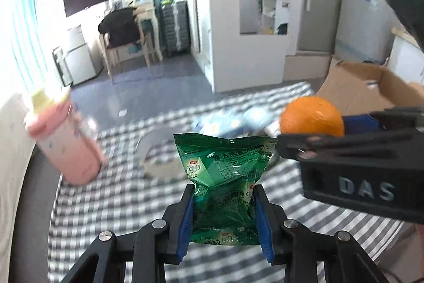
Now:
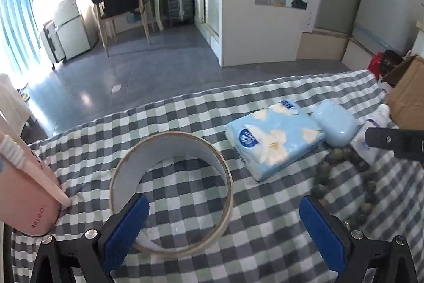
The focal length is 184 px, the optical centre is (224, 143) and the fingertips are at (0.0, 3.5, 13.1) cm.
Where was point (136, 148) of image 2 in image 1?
[147, 133]
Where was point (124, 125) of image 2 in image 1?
[131, 129]
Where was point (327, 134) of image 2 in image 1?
[247, 123]
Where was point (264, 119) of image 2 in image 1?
[210, 119]
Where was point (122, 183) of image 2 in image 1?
[141, 148]
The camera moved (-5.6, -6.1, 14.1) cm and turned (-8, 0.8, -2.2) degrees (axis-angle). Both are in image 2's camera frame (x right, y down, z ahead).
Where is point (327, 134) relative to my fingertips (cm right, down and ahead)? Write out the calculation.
In image 1: (247, 123)
Lens distortion: too large to triangulate
Depth ≈ 14.9 cm
Right of the camera ≈ 9.4 cm
Down from the camera ≈ -0.8 cm
Offset = (right, down, depth) − fingertips = (9.4, -0.8, 14.9) − (0.0, 3.5, 13.1) = (9.4, -4.3, 1.8) cm
Between the fingers? no
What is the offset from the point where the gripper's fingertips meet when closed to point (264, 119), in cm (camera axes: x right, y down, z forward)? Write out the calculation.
In image 1: (210, 119)
Lens distortion: small
With the camera's turn undone = (210, 119) rotated by (8, -0.8, 2.2) degrees = (208, 92)
Parallax in x = 208 − 264 = -56 px
Pixels from centre = 208 − 224 = -16 px
Depth = (focal length × move right − pixels from centre × move ahead) ÷ parallax = (184 × (-5.6) − (-16) × 14.1) ÷ (-56) = (-1030.4 − (-225.6)) ÷ (-56) = -804.8 ÷ (-56) = 14.4 cm
Right of the camera ≈ 3.3 cm
Down from the camera ≈ -2.0 cm
Offset = (right, down, depth) − fingertips = (3.3, -2.0, 14.4) − (0.0, 3.5, 13.1) = (3.3, -5.5, 1.3) cm
Between the fingers? no
